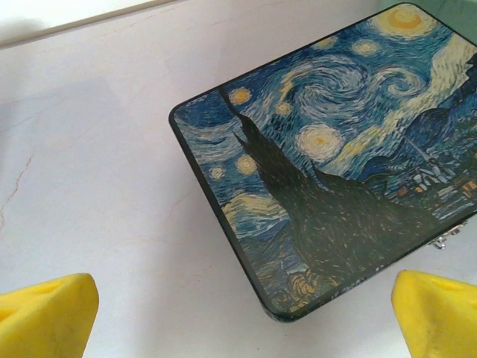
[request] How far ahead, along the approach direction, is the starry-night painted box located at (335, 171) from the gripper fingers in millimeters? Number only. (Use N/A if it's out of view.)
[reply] 109
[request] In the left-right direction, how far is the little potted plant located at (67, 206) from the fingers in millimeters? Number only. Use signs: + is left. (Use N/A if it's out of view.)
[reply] N/A
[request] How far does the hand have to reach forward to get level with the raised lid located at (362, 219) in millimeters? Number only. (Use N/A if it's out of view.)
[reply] N/A
